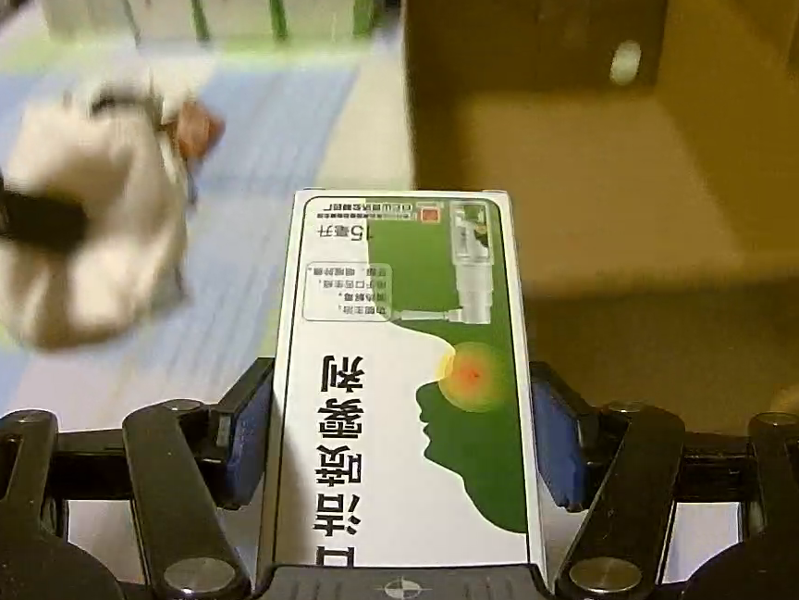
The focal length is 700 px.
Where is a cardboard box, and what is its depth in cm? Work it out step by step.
Location: (400, 431)
Endpoints: (274, 379), (529, 379)
Apparent span = 529 - 274 = 255 px
Physical span ≈ 4.9 cm
Depth = focal length * physical span / apparent span = 700 * 4.9 / 255 = 13.5 cm
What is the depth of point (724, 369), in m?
0.27
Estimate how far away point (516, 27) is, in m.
0.52
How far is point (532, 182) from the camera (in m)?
0.49
